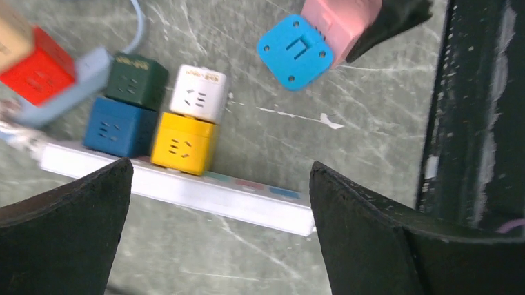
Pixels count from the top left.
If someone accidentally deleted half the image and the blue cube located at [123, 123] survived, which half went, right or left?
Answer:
right
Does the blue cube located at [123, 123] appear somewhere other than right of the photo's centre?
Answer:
yes
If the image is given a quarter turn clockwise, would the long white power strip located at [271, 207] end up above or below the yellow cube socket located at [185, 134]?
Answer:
below
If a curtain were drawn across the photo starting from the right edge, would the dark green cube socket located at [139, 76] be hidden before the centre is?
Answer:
no
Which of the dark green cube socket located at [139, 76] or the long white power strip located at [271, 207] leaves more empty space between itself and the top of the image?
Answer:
the long white power strip
